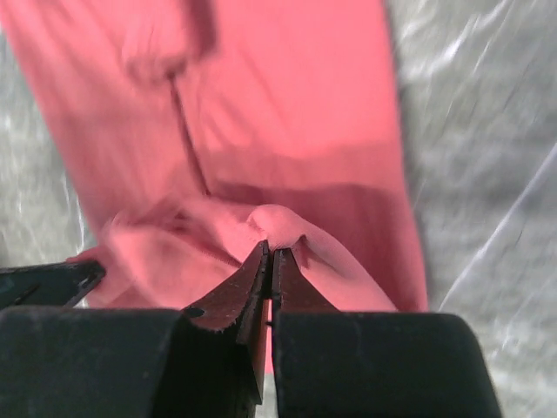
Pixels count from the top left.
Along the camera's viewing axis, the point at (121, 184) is 10.0 inches out.
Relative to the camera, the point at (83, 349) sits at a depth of 1.2 inches.
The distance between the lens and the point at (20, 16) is 9.0 inches.
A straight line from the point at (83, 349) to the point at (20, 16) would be 11.5 inches long.
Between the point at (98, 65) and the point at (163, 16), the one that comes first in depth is the point at (163, 16).
